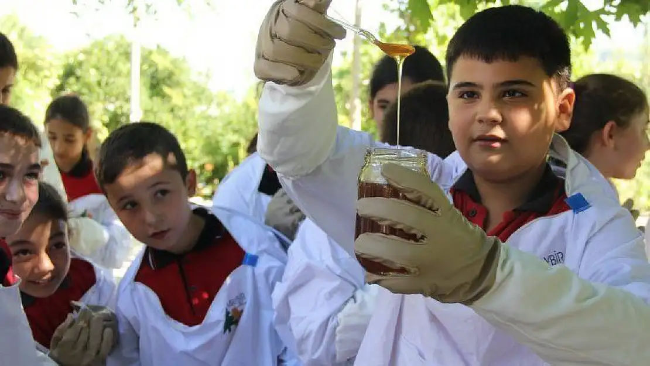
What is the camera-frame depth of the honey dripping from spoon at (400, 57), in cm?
147.2
